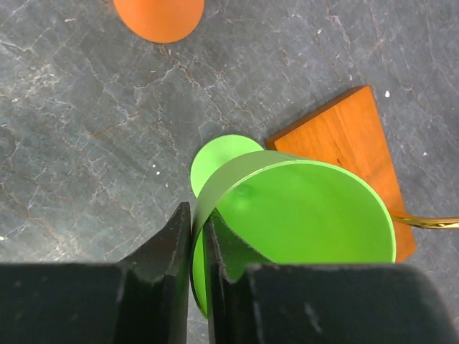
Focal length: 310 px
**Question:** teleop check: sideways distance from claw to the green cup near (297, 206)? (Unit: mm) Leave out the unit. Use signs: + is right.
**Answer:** 49

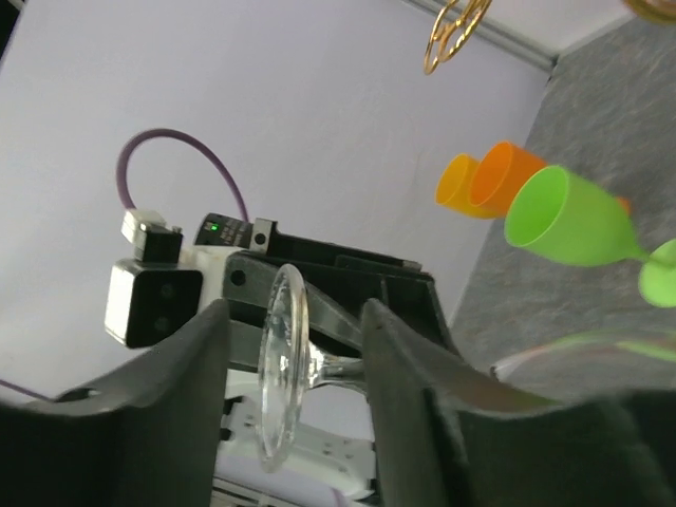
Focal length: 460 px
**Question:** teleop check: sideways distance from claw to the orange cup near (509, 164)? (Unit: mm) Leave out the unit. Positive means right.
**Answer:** 235

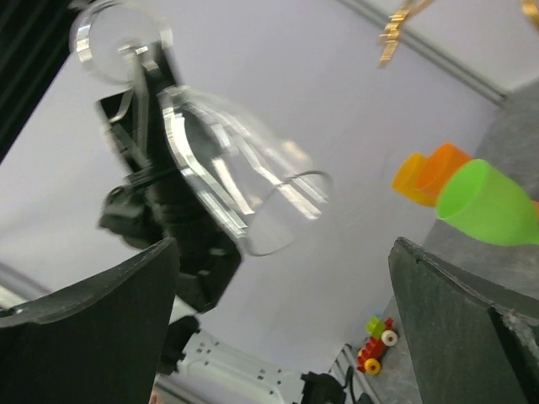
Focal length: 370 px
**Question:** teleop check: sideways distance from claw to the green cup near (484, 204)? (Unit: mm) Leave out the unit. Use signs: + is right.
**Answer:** 210

